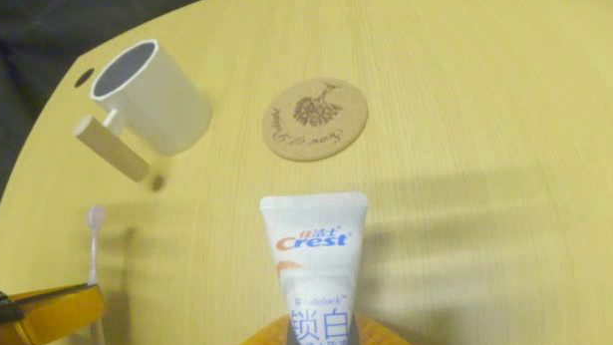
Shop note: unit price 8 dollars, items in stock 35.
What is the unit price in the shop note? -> 8 dollars
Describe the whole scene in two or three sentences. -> Several everyday items sit on a light wooden table with a curved edge, including a mug, a round coaster and a toothbrush. A tube of toothpaste is near the bottom, close to the orange parts of the gripper. The area beyond the table at the upper left is dark.
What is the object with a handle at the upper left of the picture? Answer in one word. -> Mug
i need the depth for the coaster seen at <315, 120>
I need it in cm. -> 27.3
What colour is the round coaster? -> Light brown
